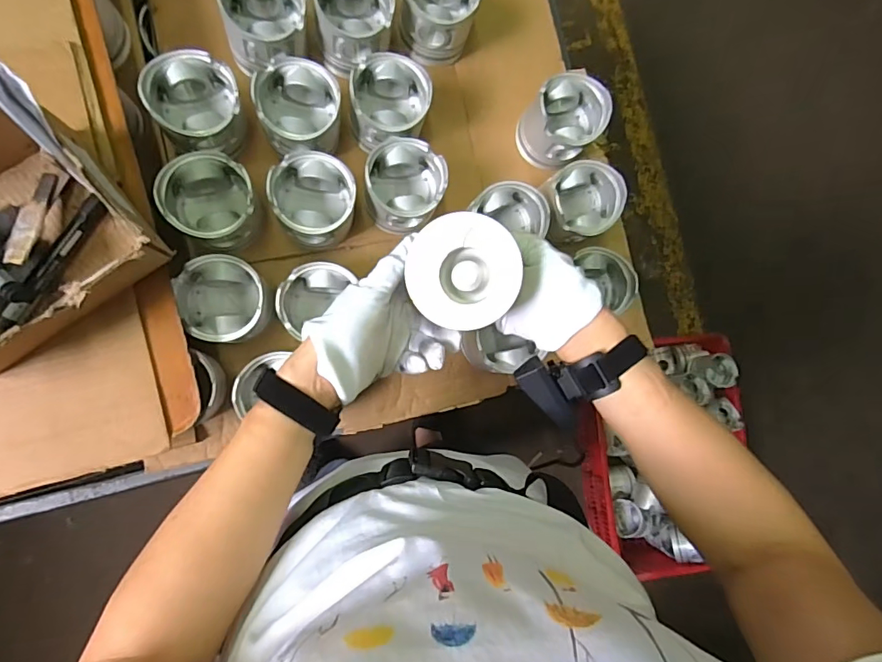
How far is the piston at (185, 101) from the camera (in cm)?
53.0
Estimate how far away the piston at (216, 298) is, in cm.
53.1
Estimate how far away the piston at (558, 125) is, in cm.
62.5
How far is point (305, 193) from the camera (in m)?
0.52
